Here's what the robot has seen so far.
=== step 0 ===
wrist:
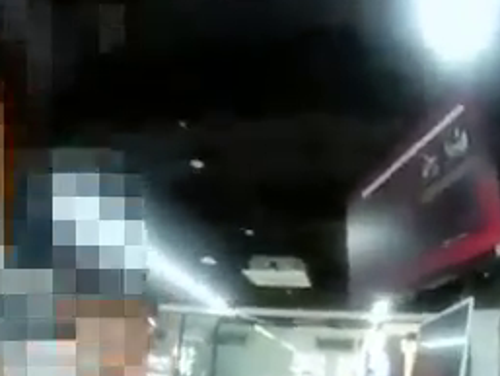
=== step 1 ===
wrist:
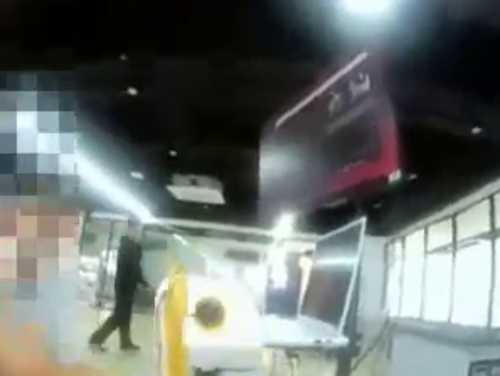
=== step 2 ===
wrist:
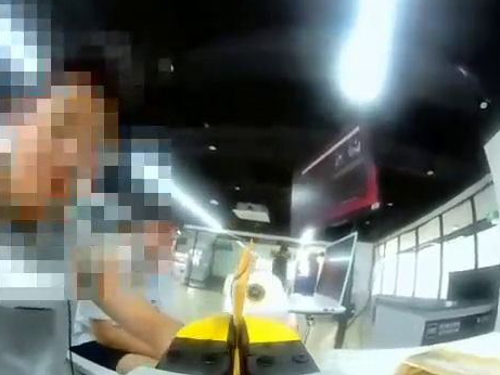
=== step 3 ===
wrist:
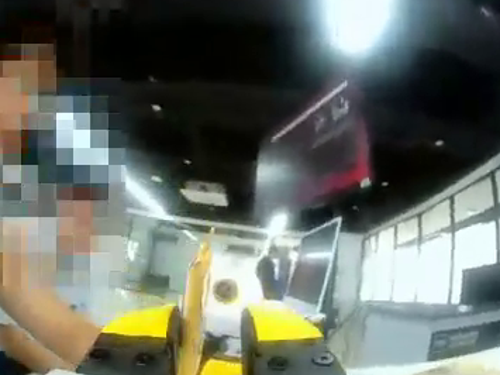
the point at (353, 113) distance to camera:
2.2 feet.
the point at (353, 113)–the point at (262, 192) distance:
1.6 feet.
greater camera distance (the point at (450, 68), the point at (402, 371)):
The point at (450, 68).
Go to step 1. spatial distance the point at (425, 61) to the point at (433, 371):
6.8 feet.
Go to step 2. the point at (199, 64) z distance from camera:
6.5 feet.
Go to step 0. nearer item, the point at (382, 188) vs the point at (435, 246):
The point at (435, 246).
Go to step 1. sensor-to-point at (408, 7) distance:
6.1 feet.
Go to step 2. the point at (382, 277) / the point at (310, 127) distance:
13.4 feet.
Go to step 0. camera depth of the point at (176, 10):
6.8 feet.
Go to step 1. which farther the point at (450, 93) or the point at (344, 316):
The point at (450, 93).
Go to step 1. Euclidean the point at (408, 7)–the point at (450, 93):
2.9 feet.
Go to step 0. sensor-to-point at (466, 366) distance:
1.9 feet.
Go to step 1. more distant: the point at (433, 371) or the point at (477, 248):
The point at (477, 248).
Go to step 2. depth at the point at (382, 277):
14.2 feet.
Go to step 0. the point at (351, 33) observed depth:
6.8 feet.
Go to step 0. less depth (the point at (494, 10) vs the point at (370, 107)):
The point at (494, 10).
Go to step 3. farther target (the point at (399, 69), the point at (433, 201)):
The point at (433, 201).
